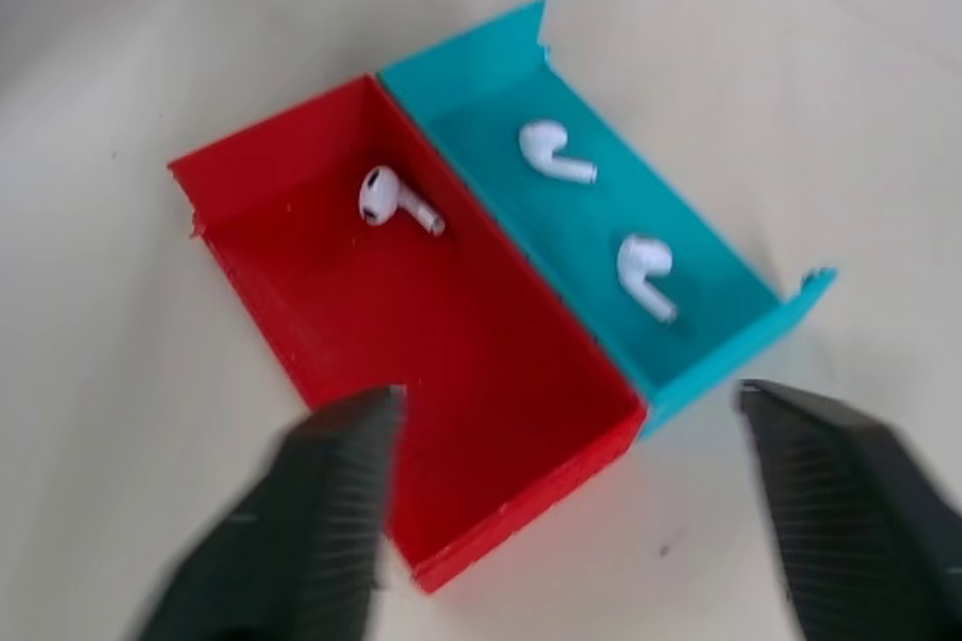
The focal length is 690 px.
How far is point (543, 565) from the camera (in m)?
0.22
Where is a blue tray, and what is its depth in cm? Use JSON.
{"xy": [475, 88], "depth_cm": 29.9}
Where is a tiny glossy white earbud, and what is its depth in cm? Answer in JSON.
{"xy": [643, 255], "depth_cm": 26.7}
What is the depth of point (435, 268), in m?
0.27
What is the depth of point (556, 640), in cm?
21.0
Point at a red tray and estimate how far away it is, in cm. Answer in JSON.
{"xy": [297, 172], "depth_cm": 27.3}
